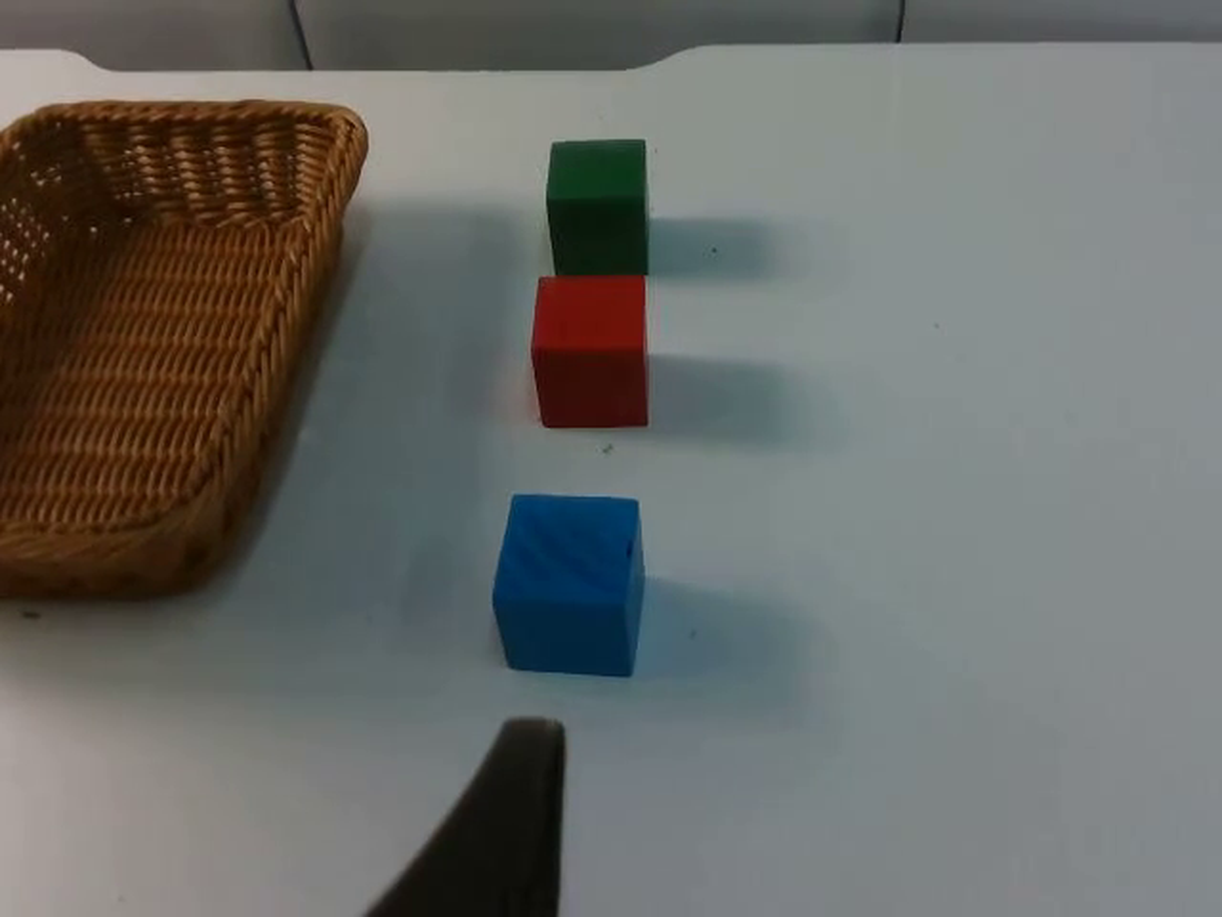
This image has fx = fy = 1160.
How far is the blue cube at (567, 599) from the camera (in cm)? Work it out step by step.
Physical size ≈ 6.8 cm
Edges: (565, 672), (572, 496)
Apparent size = √((572 - 565)² + (672 - 496)²) = 176 px
Distance = focal length · physical size / apparent size = 1160 · 6.8 / 176 = 44.8 cm
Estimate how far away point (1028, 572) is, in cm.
46.8
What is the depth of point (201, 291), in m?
0.608
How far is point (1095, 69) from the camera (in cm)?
71.1
